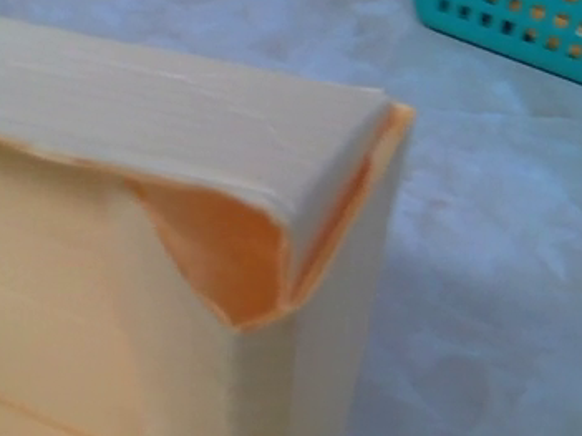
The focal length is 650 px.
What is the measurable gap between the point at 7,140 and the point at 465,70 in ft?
0.91

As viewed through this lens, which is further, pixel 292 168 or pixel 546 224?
pixel 546 224

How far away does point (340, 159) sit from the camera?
77mm

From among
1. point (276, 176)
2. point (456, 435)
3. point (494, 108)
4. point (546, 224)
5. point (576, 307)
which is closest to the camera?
point (276, 176)

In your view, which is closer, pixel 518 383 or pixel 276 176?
pixel 276 176

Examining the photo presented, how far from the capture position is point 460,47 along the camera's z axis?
1.097 feet

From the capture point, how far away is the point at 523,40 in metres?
0.31

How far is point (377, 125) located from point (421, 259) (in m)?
0.17

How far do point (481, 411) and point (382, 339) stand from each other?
0.04 m

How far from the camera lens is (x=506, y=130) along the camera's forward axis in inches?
11.64

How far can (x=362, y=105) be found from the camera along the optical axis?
88 millimetres

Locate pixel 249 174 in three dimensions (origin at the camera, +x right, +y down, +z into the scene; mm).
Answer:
(-5, -5, 71)

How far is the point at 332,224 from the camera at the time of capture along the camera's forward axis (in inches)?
3.01

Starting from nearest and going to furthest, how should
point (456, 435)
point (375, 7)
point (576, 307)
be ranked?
1. point (456, 435)
2. point (576, 307)
3. point (375, 7)

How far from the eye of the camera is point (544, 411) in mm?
208

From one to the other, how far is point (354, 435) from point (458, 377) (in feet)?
0.14

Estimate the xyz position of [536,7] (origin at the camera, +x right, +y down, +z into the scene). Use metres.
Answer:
(0.108, -0.092, 0.299)

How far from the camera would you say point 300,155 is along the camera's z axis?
75 millimetres

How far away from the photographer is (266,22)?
341 mm

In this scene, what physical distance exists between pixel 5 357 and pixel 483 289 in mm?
164

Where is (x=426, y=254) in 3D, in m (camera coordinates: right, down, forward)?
(0.050, 0.014, 0.247)
